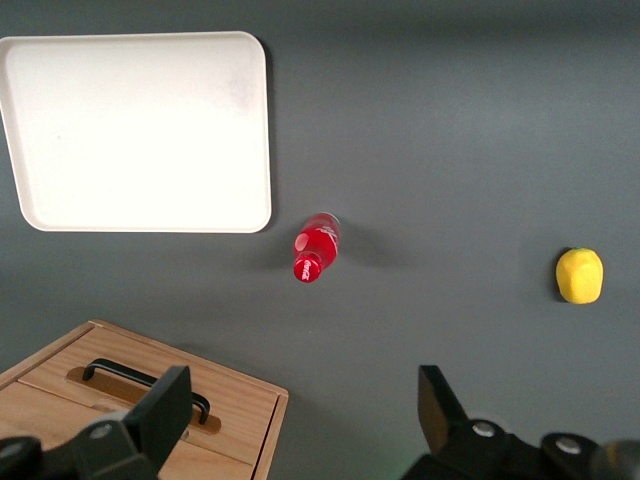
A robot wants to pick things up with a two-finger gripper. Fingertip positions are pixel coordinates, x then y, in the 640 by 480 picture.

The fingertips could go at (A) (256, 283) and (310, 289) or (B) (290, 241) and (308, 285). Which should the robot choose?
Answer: B

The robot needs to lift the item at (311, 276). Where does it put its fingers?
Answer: [[289, 241], [337, 270]]

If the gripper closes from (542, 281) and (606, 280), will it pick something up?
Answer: Yes

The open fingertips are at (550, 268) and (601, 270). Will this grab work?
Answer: Yes

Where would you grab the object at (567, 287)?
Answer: [[551, 295], [600, 251]]

